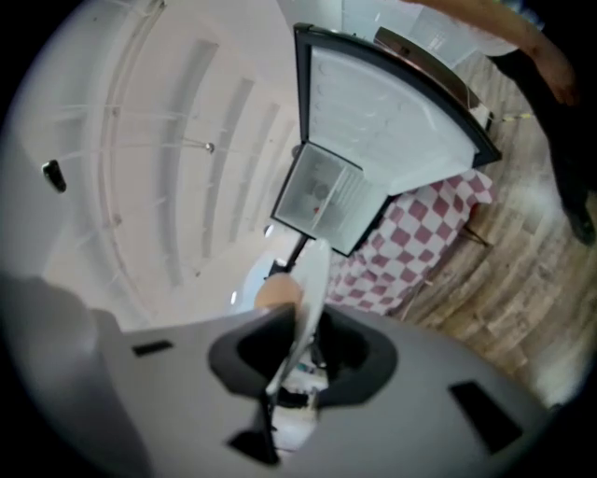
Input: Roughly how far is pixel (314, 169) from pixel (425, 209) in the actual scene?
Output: 57.1 centimeters
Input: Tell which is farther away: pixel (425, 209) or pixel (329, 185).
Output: pixel (329, 185)
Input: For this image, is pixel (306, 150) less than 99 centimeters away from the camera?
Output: yes
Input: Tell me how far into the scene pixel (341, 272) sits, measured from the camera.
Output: 73.5 centimeters
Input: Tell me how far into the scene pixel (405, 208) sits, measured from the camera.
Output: 44.7 centimeters
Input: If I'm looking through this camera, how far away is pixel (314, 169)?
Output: 73.3 centimeters
